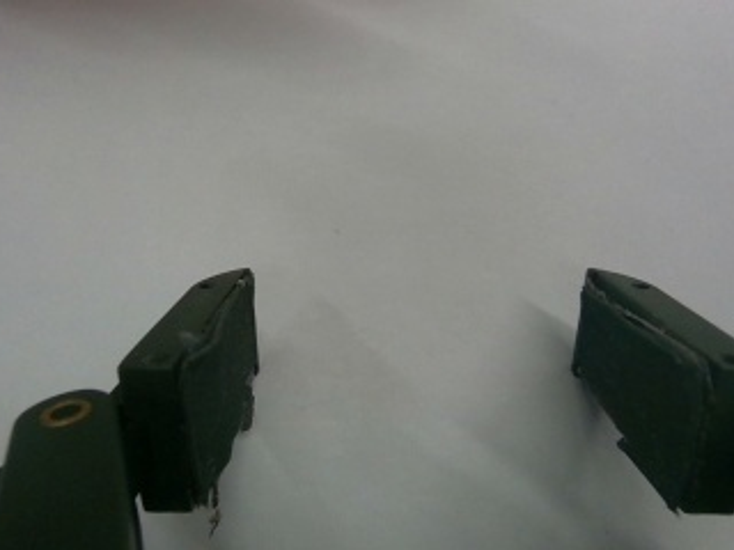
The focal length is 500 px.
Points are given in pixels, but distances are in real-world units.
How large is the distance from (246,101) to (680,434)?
0.15 meters

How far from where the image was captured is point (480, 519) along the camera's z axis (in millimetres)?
119

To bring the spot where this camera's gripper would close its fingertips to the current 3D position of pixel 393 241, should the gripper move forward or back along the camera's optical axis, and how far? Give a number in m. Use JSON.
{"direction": "forward", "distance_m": 0.035}

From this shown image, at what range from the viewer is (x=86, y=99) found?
0.554 feet

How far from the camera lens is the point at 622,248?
147 millimetres

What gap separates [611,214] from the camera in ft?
0.50

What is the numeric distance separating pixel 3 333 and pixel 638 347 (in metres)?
0.15

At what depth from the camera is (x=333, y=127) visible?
164 mm

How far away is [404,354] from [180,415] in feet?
0.24

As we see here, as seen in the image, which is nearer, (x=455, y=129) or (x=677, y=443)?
(x=677, y=443)

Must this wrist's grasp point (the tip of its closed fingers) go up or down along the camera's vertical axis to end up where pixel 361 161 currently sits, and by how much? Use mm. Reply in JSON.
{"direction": "up", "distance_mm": 45}

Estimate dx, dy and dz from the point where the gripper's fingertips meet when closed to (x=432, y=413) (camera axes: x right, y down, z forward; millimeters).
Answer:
(6, 27, 16)

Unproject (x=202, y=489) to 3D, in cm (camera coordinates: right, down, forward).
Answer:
(-2.4, 3.1, 7.3)

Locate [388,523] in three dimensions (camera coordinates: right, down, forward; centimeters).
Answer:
(0.5, 5.8, 11.6)

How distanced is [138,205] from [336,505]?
103 mm

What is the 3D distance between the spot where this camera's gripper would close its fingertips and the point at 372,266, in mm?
35

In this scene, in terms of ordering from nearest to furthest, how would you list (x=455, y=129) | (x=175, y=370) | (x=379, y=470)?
1. (x=175, y=370)
2. (x=379, y=470)
3. (x=455, y=129)

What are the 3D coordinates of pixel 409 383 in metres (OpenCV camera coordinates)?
(0.011, 0.029, 0.130)

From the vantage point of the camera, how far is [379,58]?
18.1cm

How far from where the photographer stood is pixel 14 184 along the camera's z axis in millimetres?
151

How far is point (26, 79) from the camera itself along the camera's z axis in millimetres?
172

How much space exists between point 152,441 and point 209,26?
0.533ft

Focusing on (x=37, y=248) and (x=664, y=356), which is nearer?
(x=664, y=356)

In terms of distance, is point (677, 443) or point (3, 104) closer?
point (677, 443)

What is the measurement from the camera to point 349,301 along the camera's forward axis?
5.51 inches

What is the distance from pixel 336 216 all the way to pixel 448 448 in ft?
0.24

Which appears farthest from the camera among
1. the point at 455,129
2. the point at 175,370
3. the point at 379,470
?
the point at 455,129
